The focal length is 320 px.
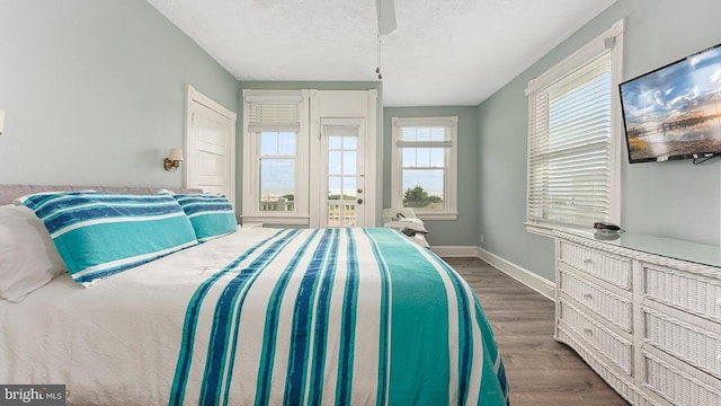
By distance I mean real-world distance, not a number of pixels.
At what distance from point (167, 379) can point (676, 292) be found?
6.86 ft

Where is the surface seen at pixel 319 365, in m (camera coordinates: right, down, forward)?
(-0.13, 0.52, 1.02)

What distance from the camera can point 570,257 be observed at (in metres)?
2.21

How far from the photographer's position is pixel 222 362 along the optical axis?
103 cm

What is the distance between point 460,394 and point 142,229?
5.09 feet

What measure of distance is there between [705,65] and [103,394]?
3015 millimetres

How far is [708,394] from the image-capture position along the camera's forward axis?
50.9 inches

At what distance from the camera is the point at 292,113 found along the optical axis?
14.6 ft

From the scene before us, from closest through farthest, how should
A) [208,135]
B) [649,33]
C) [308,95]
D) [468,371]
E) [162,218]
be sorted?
[468,371] → [162,218] → [649,33] → [208,135] → [308,95]

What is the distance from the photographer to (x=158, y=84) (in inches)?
107

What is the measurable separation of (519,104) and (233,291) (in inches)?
166

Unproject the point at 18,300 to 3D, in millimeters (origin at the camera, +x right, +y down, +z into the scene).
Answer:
(-1208, 344, 1119)

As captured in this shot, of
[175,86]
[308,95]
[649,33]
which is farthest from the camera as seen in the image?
[308,95]

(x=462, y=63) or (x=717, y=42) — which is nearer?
(x=717, y=42)

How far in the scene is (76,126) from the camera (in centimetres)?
196

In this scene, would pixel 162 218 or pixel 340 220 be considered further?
pixel 340 220

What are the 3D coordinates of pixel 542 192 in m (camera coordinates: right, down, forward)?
(2.06, -0.12, 3.59)

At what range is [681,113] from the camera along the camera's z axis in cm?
180

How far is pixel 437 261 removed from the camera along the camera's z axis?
153 centimetres

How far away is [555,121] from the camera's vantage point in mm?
3336

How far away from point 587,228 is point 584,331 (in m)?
1.19

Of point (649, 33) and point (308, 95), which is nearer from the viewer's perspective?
point (649, 33)

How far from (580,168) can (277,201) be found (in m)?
3.59
